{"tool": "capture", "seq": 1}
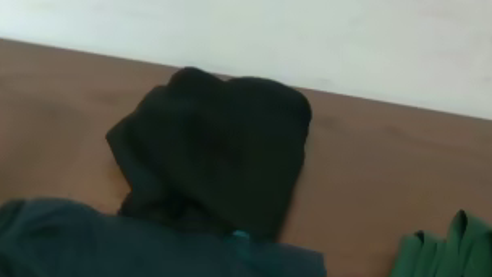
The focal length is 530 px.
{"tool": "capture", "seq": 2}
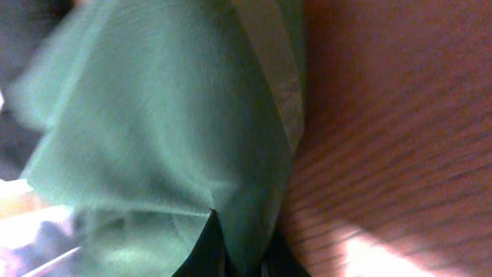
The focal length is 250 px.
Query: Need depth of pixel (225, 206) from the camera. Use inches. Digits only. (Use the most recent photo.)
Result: 3.0
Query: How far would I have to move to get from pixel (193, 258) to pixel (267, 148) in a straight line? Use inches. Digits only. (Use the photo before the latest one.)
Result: 5.6
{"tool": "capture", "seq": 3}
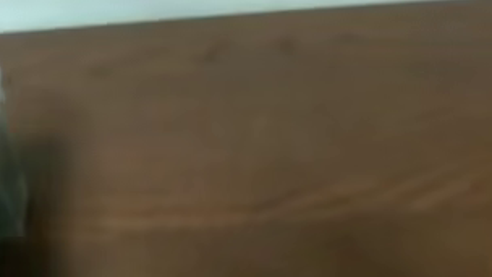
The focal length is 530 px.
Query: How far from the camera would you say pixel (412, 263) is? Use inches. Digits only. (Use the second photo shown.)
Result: 3.0
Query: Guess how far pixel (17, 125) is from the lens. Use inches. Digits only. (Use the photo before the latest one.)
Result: 8.3
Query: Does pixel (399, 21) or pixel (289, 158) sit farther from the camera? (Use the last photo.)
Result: pixel (399, 21)
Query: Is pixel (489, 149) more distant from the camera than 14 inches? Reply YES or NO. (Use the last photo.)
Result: YES
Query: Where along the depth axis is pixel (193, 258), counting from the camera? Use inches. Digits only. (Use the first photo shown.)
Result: 11.6
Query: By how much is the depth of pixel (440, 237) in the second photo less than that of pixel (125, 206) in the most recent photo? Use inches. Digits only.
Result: 16.0
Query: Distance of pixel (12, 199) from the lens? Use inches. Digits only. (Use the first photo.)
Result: 13.5
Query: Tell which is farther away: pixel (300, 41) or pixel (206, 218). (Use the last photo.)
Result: pixel (300, 41)
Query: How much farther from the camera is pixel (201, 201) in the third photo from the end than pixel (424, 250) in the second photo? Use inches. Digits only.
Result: 10.2
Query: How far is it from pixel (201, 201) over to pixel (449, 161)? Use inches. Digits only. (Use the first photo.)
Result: 11.8
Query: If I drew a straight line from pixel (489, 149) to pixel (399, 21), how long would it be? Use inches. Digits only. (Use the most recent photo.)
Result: 9.3
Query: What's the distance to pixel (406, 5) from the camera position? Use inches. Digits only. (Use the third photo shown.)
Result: 27.7
